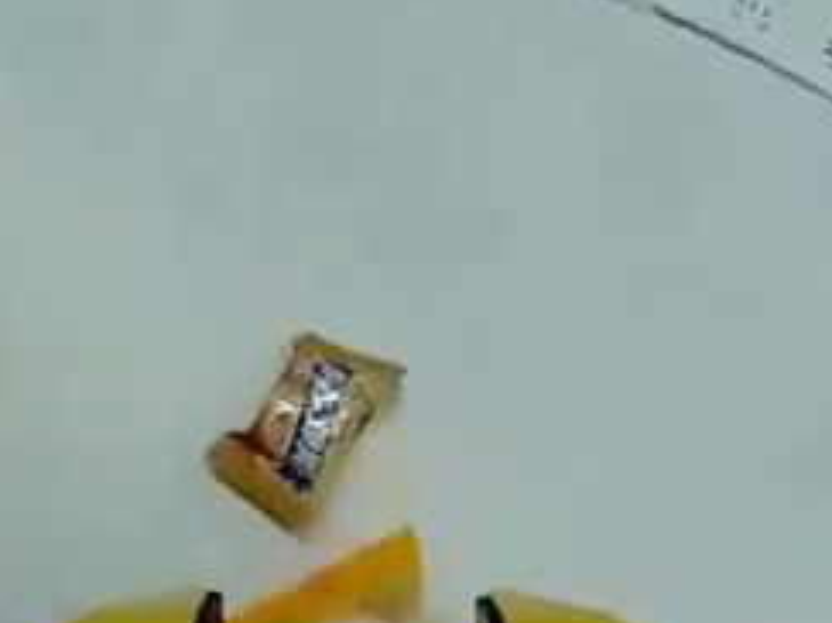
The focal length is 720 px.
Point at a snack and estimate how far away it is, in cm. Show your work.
Position in the image: (279, 460)
Opposite edges: (250, 498), (358, 352)
Apparent size = √((358 − 250)² + (498 − 352)²) = 182 px
Actual size ≈ 4.1 cm
Distance = focal length × actual size ÷ apparent size = 720 × 4.1 ÷ 182 = 16.2 cm
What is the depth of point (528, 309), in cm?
17.5
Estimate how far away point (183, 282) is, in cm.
18.3
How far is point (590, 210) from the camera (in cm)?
19.3
